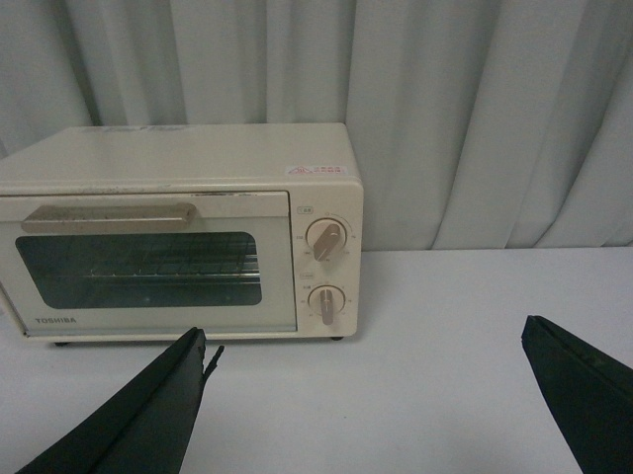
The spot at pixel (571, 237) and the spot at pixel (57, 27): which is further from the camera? The spot at pixel (571, 237)
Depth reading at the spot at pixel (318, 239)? ~353 millimetres
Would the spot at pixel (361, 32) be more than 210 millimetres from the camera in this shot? Yep
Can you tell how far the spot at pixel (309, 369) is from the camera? ~421 millimetres
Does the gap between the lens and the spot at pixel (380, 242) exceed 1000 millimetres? Nope
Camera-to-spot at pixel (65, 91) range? ~473 millimetres
